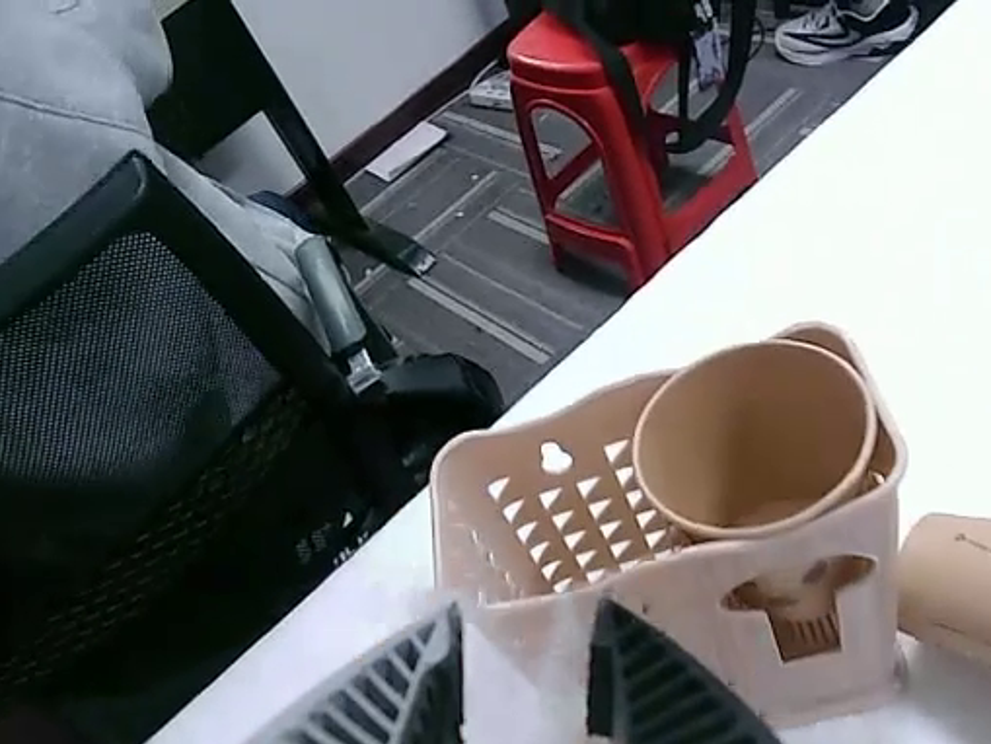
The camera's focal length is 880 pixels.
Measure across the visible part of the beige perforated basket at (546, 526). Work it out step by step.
Real size ≈ 12.9 cm
Edge pixels: (482, 628), (896, 495)
Size in pixels = √((896 - 482)² + (628 - 495)²) = 435 px
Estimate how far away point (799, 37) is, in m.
1.66
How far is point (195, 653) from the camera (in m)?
0.82
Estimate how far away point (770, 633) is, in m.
0.30
